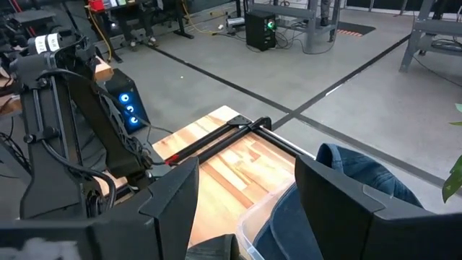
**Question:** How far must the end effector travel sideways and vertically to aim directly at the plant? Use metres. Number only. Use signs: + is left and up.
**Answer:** -0.173, -0.055

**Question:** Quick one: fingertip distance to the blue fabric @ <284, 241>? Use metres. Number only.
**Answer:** 0.325

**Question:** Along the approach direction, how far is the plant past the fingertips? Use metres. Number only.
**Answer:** 0.068

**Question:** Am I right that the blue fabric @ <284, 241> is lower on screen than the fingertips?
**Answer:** yes

